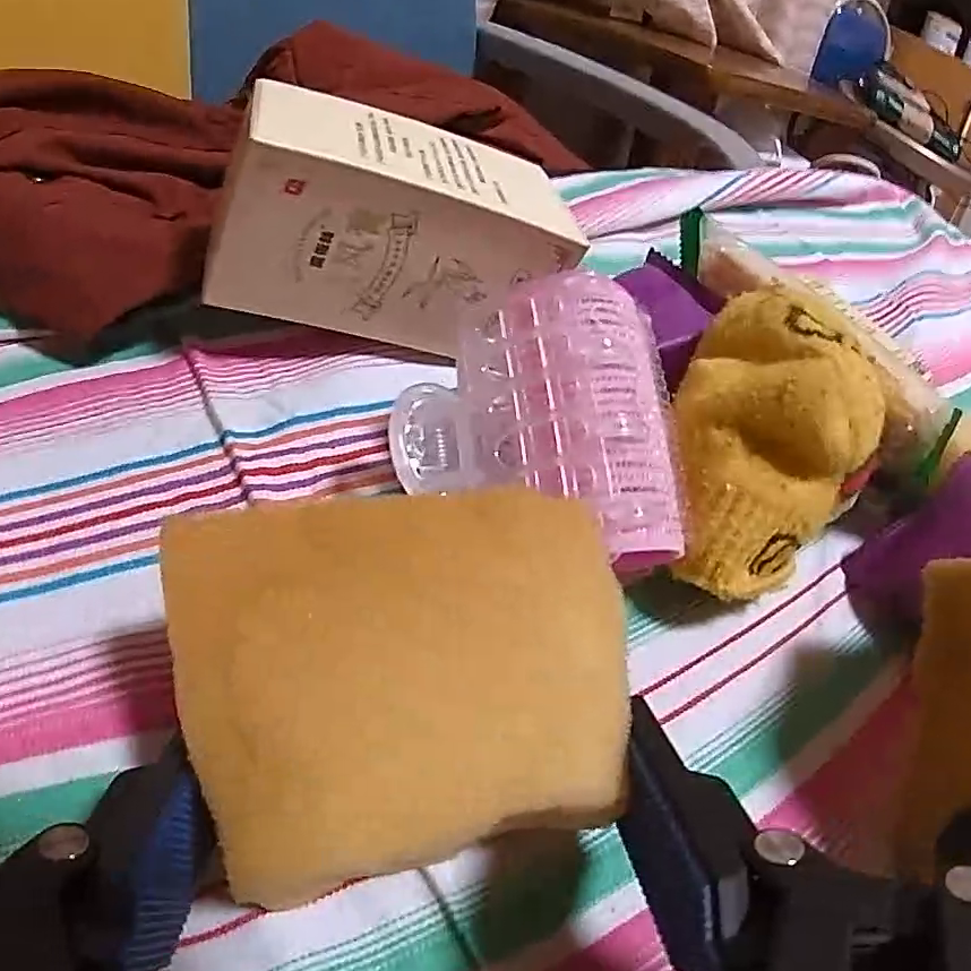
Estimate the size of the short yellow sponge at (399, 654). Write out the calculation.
True size ≈ 5.4 cm
Opposite edges: (381, 498), (425, 862)
Size in pixels = √((425 − 381)² + (862 − 498)²) = 367 px
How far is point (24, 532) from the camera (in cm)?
14.4
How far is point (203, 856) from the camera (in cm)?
9.6
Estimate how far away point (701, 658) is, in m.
0.147
